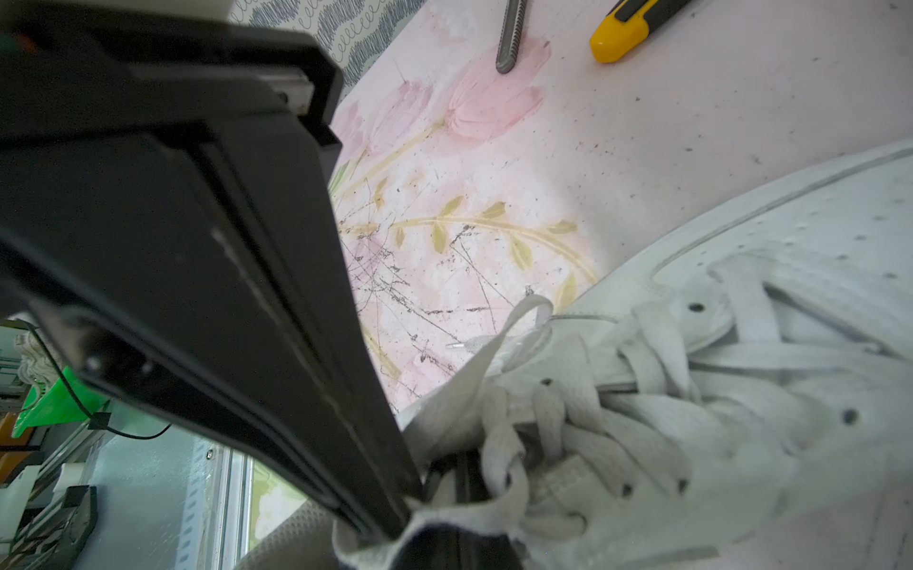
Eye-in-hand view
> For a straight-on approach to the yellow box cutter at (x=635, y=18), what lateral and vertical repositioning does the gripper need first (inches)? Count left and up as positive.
(-4.6, 5.4)
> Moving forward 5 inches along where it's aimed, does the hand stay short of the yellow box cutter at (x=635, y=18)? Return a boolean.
true
